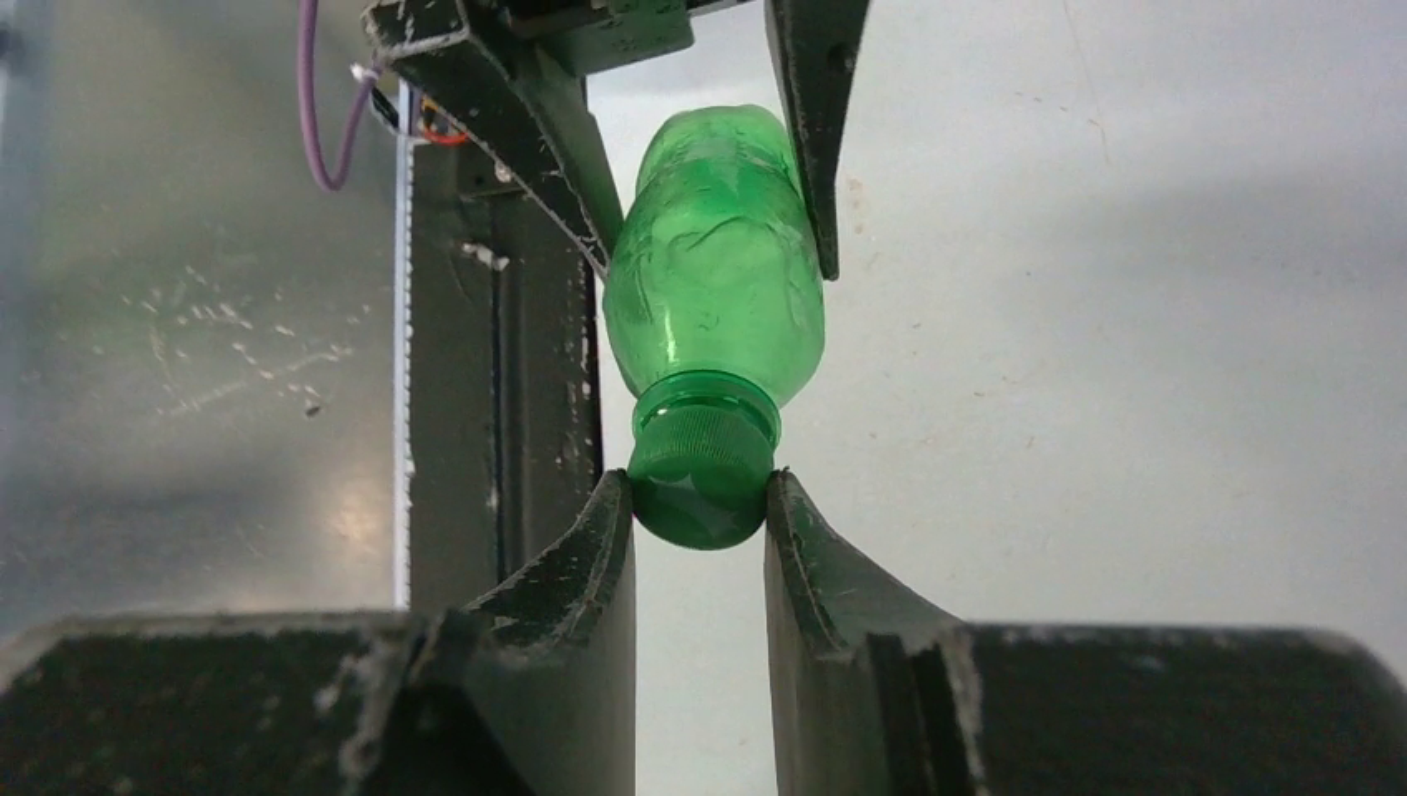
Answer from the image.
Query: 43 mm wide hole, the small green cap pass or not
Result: Yes
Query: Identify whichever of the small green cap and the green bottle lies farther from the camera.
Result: The green bottle is further.
